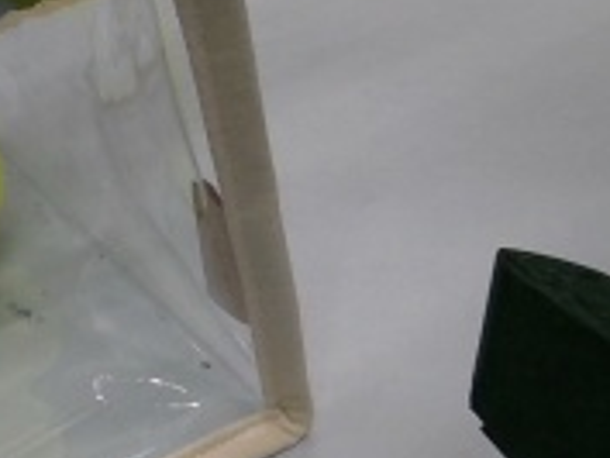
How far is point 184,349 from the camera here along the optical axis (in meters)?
0.20

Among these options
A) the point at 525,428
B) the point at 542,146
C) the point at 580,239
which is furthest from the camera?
the point at 542,146

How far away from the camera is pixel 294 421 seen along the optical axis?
178mm

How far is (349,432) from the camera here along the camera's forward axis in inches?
7.08

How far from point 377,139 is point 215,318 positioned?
11.8 cm

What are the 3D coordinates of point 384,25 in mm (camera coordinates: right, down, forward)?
(37, -103, 408)

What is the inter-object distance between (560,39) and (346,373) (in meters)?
0.24

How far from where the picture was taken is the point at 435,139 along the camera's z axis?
301 millimetres

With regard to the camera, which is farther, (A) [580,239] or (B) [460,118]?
(B) [460,118]

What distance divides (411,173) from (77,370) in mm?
141

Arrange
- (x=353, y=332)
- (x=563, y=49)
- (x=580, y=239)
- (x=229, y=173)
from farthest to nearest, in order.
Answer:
(x=563, y=49) → (x=580, y=239) → (x=353, y=332) → (x=229, y=173)

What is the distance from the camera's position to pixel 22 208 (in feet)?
0.88

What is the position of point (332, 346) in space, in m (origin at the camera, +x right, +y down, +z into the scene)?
(0.007, 0.032, 0.205)

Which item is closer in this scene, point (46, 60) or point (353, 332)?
point (353, 332)

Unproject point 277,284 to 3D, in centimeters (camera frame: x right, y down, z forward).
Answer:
(-0.6, 1.2, 16.0)

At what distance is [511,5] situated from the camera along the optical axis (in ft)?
1.38

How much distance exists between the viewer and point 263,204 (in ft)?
0.49

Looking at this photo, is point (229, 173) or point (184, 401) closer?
point (229, 173)

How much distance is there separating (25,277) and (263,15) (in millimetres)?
249

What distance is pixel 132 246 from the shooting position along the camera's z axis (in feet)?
0.81

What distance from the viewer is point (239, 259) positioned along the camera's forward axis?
15.7 cm
